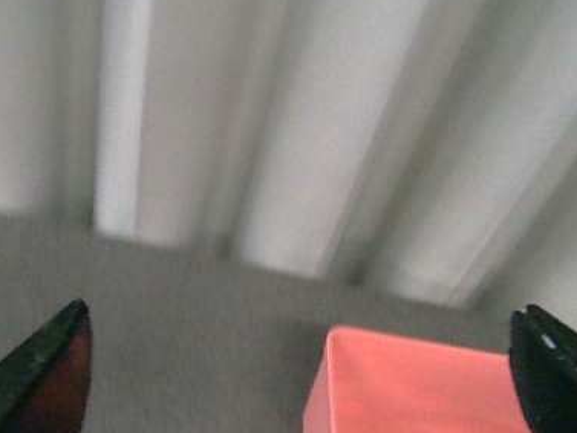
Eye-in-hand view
the spot at pixel (81,389) distance from viewpoint:
9.6 cm
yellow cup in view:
N
pink bin (x, y):
(409,397)
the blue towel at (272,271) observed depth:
Not in frame
the spot at pixel (565,273) → the spot at pixel (66,276) length:
49.9 cm
